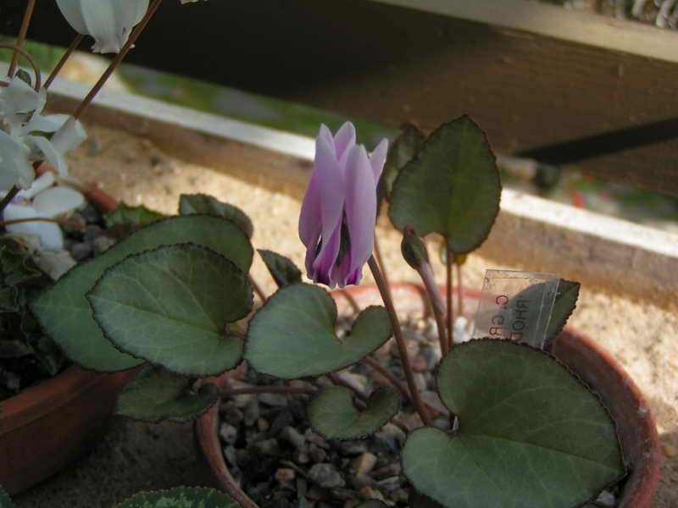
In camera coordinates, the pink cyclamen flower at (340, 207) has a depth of 291 millimeters.
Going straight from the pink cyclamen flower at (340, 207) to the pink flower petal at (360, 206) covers 4 millimeters.
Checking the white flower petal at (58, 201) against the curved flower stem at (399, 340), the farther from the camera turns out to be the white flower petal.
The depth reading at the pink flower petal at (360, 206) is 290 millimeters.
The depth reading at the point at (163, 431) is 416 millimeters.
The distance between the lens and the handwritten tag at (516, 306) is 330 millimeters.
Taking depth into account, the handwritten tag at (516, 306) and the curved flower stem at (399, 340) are 30 millimeters apart.
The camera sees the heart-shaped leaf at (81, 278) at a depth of 352 millimeters.
